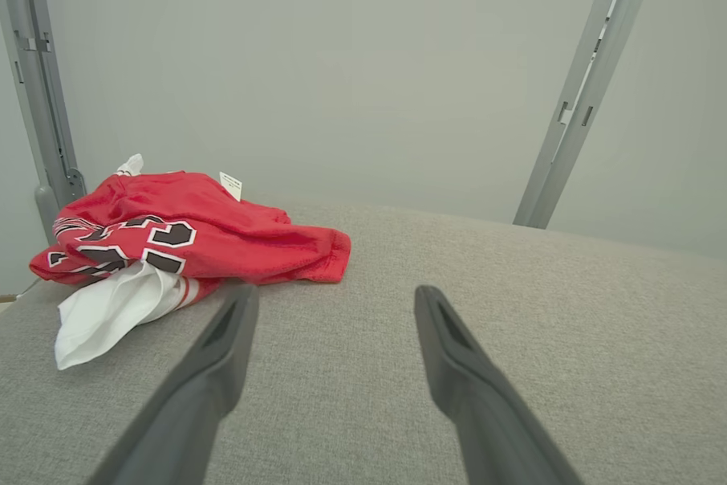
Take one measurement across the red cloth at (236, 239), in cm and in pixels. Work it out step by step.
True size ~ 24.7 cm
Endpoints: (57, 219), (349, 253)
Apparent size = sqrt((349 - 57)**2 + (253 - 219)**2) = 294 px
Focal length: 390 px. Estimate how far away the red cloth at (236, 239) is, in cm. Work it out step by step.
Depth = focal length * true size / apparent size = 390 * 24.7 / 294 = 32.8 cm
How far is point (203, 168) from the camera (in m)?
0.837
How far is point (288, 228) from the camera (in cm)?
32.7
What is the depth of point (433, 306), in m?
0.095
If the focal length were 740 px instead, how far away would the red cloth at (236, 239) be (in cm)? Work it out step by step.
Depth = focal length * true size / apparent size = 740 * 24.7 / 294 = 62.2 cm
